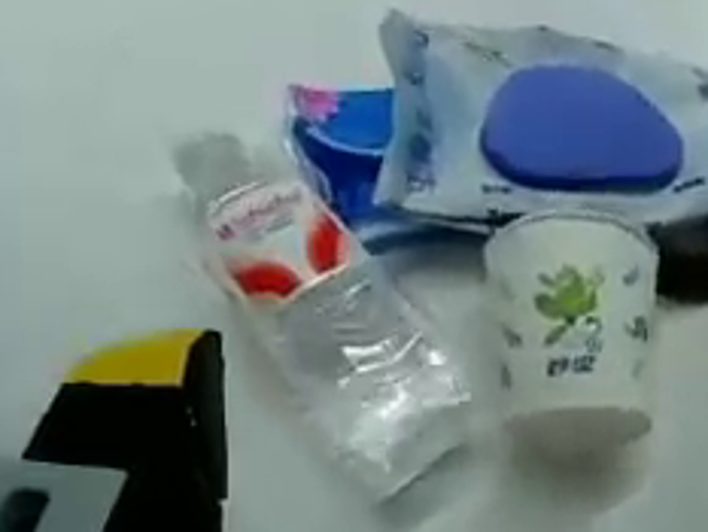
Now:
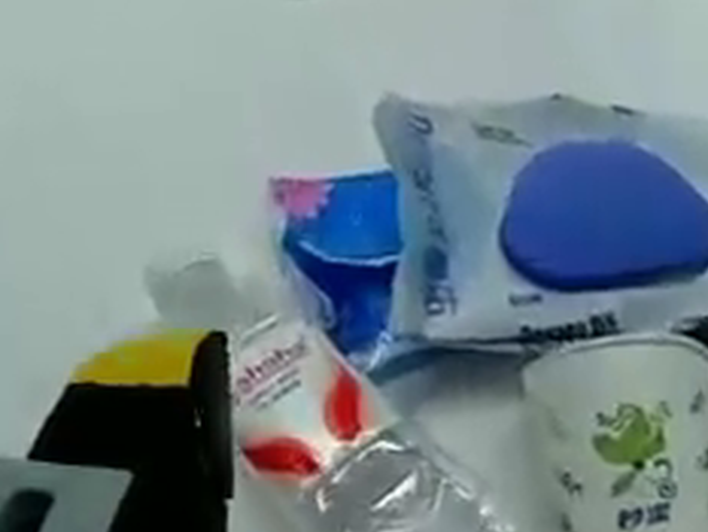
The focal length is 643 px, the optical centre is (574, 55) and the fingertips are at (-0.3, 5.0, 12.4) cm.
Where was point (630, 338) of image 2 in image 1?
[576, 215]
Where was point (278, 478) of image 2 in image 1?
[260, 298]
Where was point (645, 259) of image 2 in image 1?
[610, 169]
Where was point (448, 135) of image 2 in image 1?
[441, 48]
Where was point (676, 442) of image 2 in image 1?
[606, 304]
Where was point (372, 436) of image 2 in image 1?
[347, 272]
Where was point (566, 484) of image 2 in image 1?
[509, 338]
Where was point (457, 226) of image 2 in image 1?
[442, 121]
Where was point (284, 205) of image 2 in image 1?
[298, 104]
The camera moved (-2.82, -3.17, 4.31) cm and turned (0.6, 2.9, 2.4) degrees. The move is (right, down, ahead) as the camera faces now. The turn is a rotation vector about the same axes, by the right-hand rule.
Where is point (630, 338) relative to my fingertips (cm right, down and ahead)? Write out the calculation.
Same point in image 1: (576, 215)
Lens distortion: too large to triangulate
Depth by eye ≈ 20.5 cm
Right of the camera ≈ 1.9 cm
Down from the camera ≈ 9.7 cm
Offset = (right, down, depth) - fingertips = (1.9, 9.7, 20.5) - (-0.3, 5.0, 12.4) = (2.2, 4.7, 8.1) cm
Between the fingers? no
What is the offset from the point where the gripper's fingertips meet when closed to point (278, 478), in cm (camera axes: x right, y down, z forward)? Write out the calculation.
Same point in image 1: (260, 298)
Lens distortion: too large to triangulate
Depth by eye ≈ 14.1 cm
Right of the camera ≈ -8.6 cm
Down from the camera ≈ 12.2 cm
Offset = (right, down, depth) - fingertips = (-8.6, 12.2, 14.1) - (-0.3, 5.0, 12.4) = (-8.3, 7.2, 1.7) cm
Between the fingers? no
